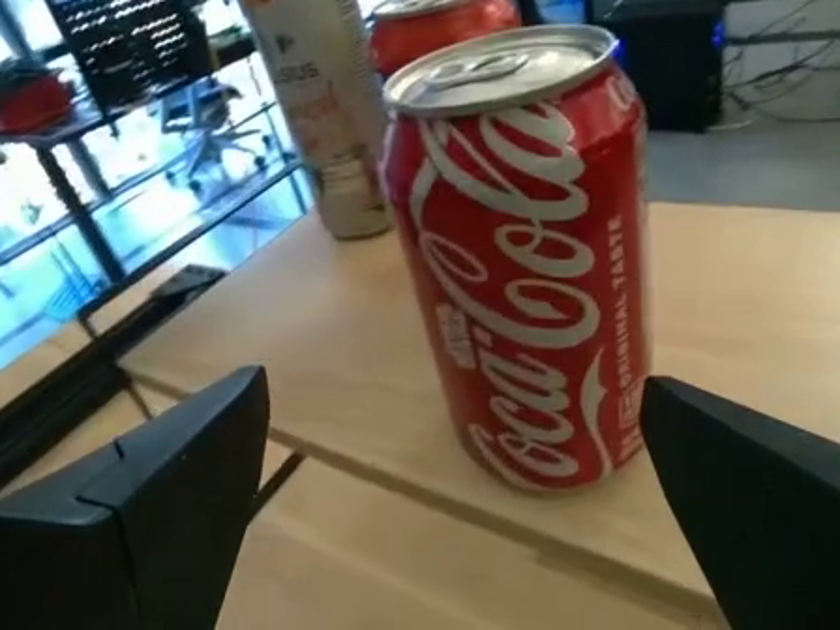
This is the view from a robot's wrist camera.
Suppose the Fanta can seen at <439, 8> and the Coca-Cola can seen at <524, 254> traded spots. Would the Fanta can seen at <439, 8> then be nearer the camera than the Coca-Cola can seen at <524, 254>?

yes

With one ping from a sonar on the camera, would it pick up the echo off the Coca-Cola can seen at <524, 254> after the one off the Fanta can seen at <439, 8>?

no

